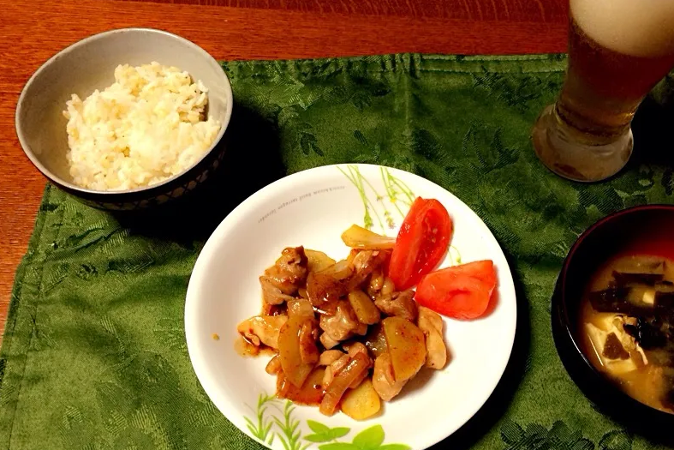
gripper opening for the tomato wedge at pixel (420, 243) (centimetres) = 2.7
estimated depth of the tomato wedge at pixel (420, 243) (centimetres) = 44.8
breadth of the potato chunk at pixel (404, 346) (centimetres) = 1.9
